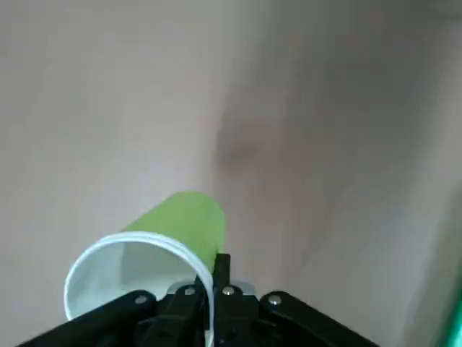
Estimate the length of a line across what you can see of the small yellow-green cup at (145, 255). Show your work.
Physical size: about 5.7 cm
Endpoints: (82, 253), (214, 259)
Size in the image = sqrt((214 - 82)^2 + (259 - 253)^2) = 132 px
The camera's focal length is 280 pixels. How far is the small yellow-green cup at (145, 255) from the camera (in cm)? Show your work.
Depth = focal length * physical size / size in the image = 280 * 5.7 / 132 = 12.1 cm
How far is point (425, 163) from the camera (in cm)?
32.0
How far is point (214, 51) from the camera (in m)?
0.30
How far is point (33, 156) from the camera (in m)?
0.33
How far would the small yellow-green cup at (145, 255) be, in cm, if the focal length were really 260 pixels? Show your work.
Depth = focal length * physical size / size in the image = 260 * 5.7 / 132 = 11.2 cm
